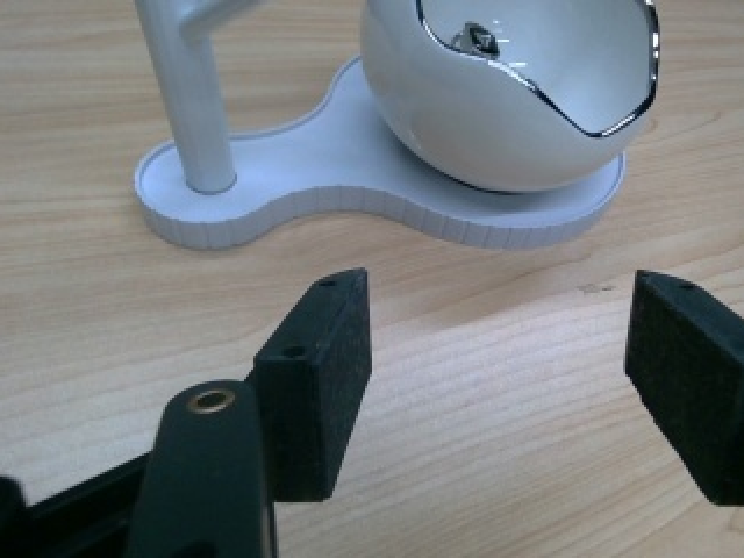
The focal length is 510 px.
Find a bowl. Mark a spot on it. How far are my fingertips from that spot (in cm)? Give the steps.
Where the fingertips would meet: at (497, 308), depth ≈ 11.2 cm
Bowl: at (517, 105), depth ≈ 17.6 cm
Forward = object depth - fingertip depth = 17.6 - 11.2 = 6.4 cm
Right of the fingertips ≈ 1.3 cm
Down from the fingertips ≈ -6.7 cm
Total distance = sqrt(forward^2 + right^2 + down^2) = sqrt(6.4^2 + 1.3^2 + (-6.7)^2) = 9.4 cm
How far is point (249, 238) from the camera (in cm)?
21.3
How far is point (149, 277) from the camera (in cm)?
19.6
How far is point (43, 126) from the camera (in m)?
0.231
